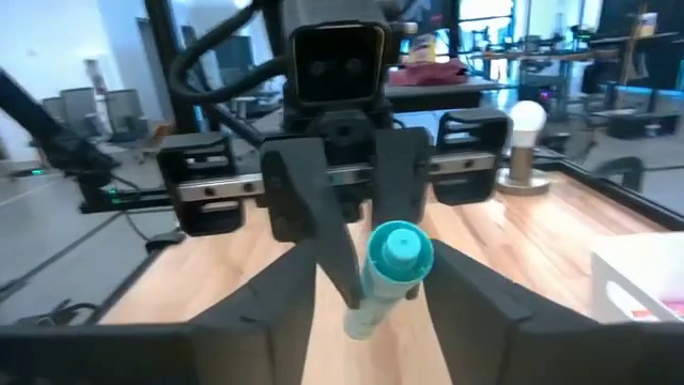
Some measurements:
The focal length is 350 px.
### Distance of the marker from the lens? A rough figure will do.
about 3 inches

